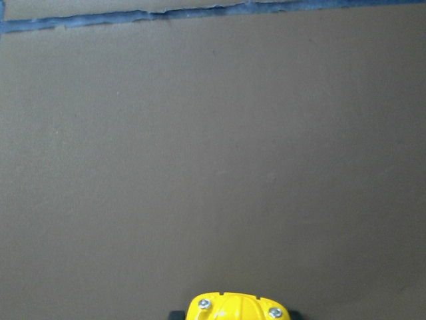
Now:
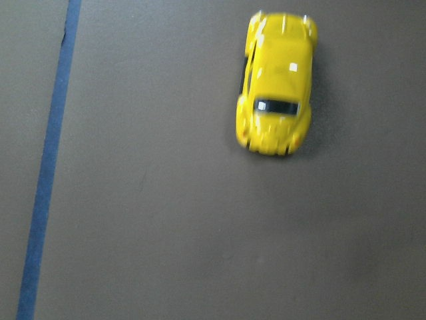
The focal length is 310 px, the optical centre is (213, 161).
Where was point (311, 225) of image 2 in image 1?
out of view
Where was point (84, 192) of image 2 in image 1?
out of view
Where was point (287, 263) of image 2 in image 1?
out of view
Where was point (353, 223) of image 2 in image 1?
out of view
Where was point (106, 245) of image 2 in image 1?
out of view
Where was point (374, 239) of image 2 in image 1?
out of view
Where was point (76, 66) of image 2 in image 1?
out of view
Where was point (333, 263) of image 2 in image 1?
out of view
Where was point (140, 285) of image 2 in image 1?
out of view
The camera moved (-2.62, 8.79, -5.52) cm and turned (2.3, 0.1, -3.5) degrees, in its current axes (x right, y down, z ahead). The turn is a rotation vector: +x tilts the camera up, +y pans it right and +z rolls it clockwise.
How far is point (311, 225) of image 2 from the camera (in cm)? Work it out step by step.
Match in image 1: out of view, so can't triangulate
Depth ≈ 19.2 cm
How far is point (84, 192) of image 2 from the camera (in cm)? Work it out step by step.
Match in image 1: out of view, so can't triangulate
Depth ≈ 20.3 cm
